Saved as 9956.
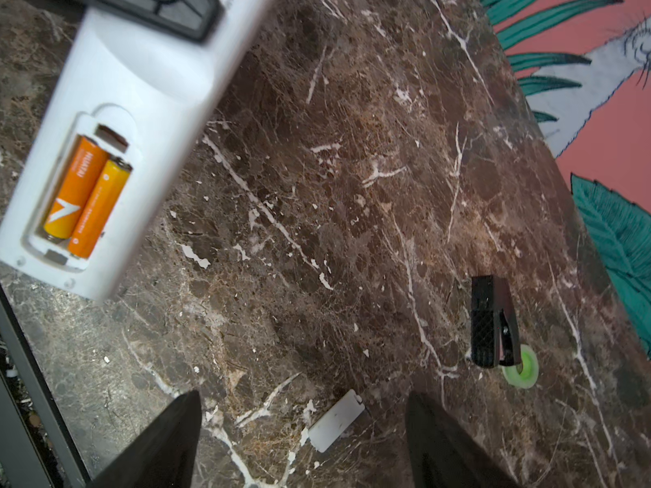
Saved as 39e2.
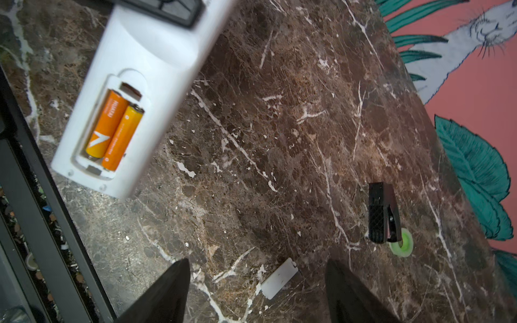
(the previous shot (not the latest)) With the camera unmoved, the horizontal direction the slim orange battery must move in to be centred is right.
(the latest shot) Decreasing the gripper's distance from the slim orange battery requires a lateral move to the left.
